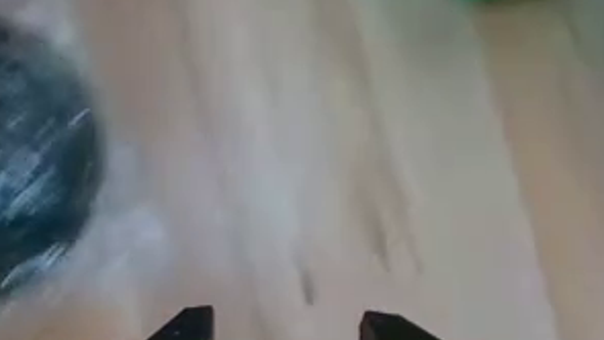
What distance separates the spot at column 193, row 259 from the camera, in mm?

183 millimeters

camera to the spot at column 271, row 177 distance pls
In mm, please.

196 millimeters

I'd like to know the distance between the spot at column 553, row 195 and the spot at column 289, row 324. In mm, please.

104 millimeters

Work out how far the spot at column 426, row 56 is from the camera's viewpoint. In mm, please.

225 millimeters

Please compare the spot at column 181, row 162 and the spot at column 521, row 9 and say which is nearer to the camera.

The spot at column 181, row 162

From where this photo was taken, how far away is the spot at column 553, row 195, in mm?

234 millimeters

